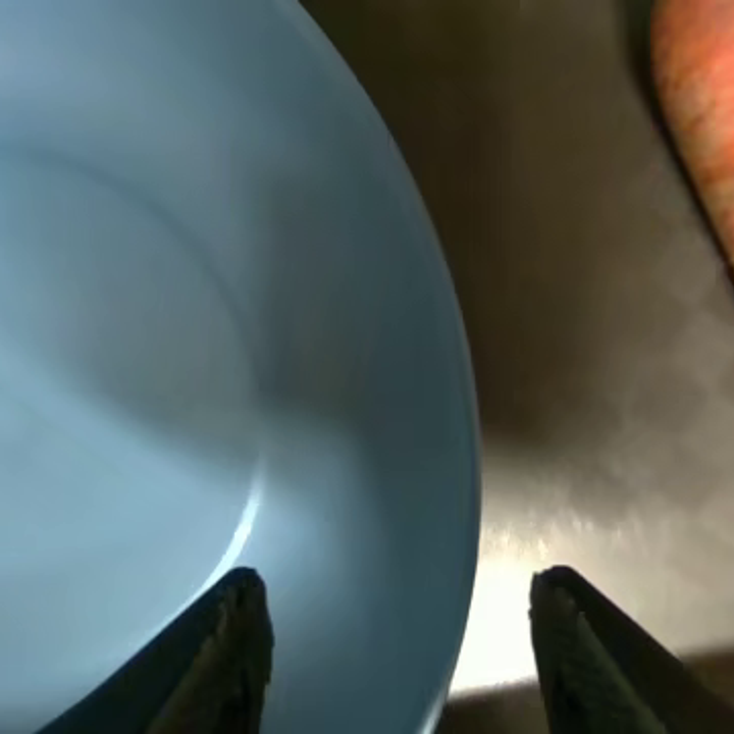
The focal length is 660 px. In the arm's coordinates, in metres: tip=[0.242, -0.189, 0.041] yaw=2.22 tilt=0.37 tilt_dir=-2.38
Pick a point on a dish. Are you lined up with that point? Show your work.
Dish: pixel (107, 390)
Going straight down, the gripper lands at: (398, 510)
Offset right in the picture: about -0.061 m
Offset up in the picture: about 0.025 m
Picture right, in the arm's axes = (cos(yaw), sin(yaw)) = (cos(2.22), sin(2.22)) = (-0.605, 0.797)
Picture up, in the arm's axes = (-sin(yaw), cos(yaw)) = (-0.797, -0.605)
Move = offset right * picture right + offset up * picture up = -0.061 * (-0.605, 0.797) + 0.025 * (-0.797, -0.605) = (0.017, -0.064) m
New position = tip + move = (0.242, -0.189) + (0.017, -0.064) = (0.259, -0.253) m
Distance to move = sqrt(0.017^2 + (-0.064)^2) = 0.066 m
Lined up (within 0.02 m)? 0.066 >= 0.02, so no
